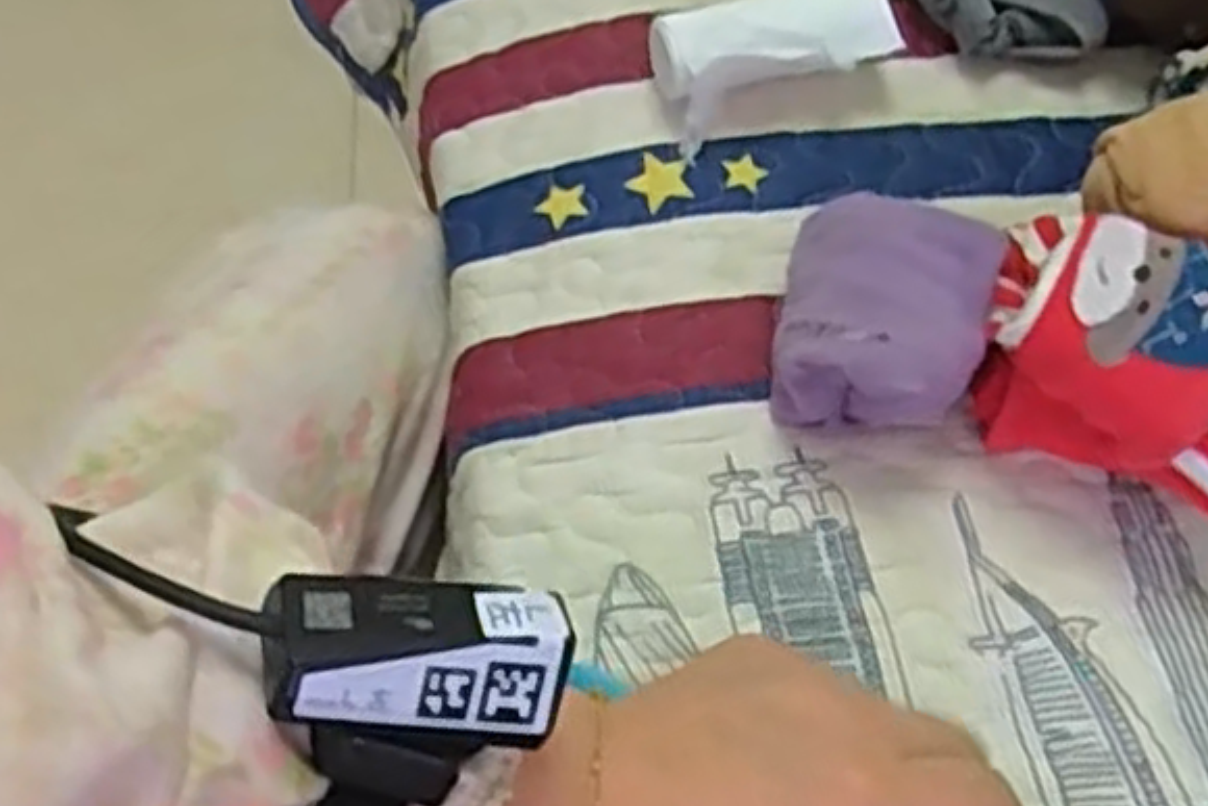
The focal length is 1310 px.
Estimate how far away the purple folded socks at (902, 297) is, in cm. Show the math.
Edge pixels: (876, 194), (876, 431)
Actual span ≈ 7.8 cm
Apparent span = 431 - 194 = 237 px
Distance from the camera = focal length · actual span / apparent span = 1310 · 7.8 / 237 = 43.1 cm
